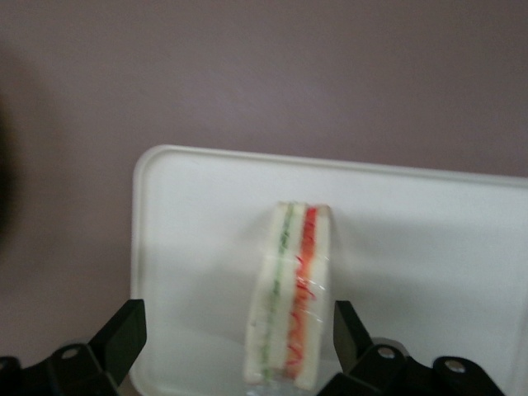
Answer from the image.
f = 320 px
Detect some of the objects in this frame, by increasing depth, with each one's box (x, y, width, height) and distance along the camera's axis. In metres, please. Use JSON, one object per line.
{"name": "wrapped sandwich", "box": [244, 203, 86, 187], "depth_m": 0.224}
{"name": "white plastic tray", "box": [132, 146, 396, 250], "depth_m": 0.282}

